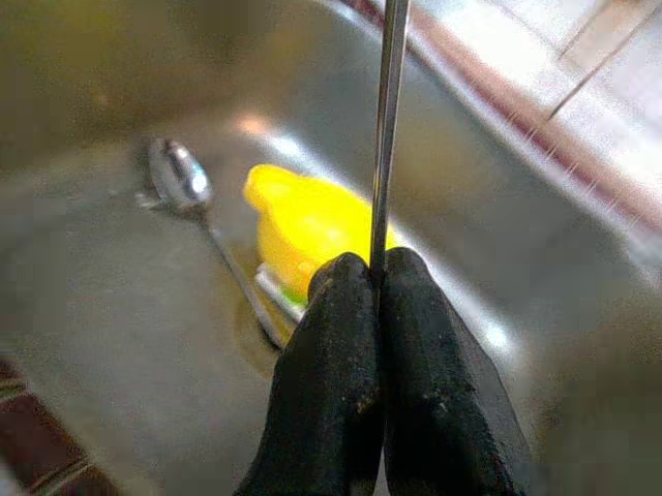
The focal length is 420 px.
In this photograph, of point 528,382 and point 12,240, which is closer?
point 12,240

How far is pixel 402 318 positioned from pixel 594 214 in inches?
11.19

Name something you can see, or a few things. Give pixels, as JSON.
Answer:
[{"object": "metal utensil handle", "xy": [388, 124]}]

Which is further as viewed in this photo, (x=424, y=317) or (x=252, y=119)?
(x=252, y=119)

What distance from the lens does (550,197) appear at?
30.6cm

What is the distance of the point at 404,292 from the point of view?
7.6 cm

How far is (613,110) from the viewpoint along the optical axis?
33.9 centimetres

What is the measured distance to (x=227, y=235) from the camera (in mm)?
318

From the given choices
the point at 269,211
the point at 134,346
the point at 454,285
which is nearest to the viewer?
the point at 134,346

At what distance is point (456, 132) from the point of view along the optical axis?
0.32 m

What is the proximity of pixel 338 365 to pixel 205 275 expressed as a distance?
25.0 centimetres

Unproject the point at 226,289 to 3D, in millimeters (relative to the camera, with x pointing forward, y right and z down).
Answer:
(296, -75, 33)

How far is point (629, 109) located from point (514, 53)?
0.10 m

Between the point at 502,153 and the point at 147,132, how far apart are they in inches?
10.50

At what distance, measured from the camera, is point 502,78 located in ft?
1.21

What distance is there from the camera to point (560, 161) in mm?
309

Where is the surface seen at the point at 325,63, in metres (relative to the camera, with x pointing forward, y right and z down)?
(0.345, -0.005, -0.150)

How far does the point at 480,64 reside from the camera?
14.26 inches
